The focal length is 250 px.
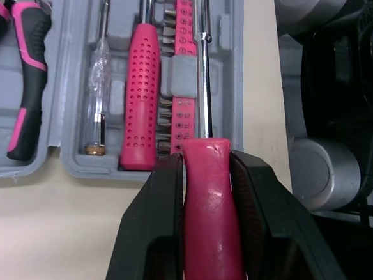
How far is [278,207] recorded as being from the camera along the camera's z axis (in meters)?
0.063

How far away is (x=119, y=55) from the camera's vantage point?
0.179 m

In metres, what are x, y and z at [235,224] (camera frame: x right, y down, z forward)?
(0.015, 0.027, 0.078)

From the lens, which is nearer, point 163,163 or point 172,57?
point 163,163

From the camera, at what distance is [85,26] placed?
0.166 m

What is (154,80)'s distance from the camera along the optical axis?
0.174 m

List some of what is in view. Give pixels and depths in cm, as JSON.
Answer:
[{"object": "pink screwdriver", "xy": [201, 80], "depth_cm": 10.9}]

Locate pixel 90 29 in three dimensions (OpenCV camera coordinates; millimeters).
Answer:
(-66, -75, 168)

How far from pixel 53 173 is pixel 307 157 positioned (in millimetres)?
277

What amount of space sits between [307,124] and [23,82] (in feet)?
1.051

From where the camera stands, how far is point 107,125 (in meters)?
0.171

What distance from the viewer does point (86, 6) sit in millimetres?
168

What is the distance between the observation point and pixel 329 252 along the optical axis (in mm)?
54

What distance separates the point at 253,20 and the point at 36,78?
7.09 inches

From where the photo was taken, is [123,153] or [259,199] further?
[123,153]

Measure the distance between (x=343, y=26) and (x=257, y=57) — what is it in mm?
140

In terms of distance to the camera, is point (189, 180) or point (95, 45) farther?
point (95, 45)

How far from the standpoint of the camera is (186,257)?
7.7cm
